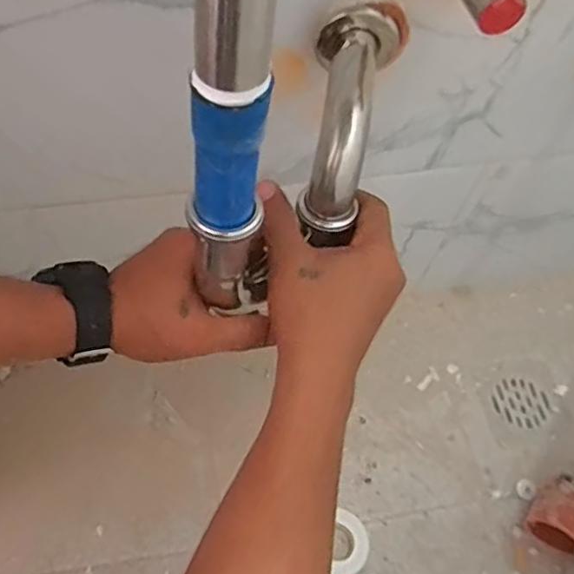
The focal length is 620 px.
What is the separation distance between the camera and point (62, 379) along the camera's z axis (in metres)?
0.732

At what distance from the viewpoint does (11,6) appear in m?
0.383

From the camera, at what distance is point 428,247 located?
2.478 feet

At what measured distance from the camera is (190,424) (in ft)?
2.368

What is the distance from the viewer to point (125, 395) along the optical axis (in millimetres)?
734

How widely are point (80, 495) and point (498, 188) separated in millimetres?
565

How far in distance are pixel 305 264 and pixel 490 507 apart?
481mm

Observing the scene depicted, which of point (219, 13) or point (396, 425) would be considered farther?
point (396, 425)

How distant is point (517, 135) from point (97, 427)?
1.797ft

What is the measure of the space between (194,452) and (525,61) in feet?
1.677

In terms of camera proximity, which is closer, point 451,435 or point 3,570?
point 3,570

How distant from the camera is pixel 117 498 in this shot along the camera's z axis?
0.681m

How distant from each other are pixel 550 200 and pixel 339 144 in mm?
427

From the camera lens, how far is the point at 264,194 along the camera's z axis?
1.388 ft

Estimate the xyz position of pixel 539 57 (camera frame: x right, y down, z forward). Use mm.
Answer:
(207, -190, 531)

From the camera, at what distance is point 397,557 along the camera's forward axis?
692 millimetres

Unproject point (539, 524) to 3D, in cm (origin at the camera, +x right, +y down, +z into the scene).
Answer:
(26.0, 24.6, 69.3)

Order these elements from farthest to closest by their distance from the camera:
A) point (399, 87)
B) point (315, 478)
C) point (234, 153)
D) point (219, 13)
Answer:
point (399, 87) → point (315, 478) → point (234, 153) → point (219, 13)

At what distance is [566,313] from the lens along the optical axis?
2.900 ft

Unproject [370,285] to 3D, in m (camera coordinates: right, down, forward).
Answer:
(0.051, -0.002, 0.395)

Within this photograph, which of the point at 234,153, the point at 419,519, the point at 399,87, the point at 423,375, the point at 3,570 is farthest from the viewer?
the point at 423,375

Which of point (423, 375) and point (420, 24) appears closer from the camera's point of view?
point (420, 24)

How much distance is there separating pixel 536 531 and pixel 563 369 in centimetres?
22.9
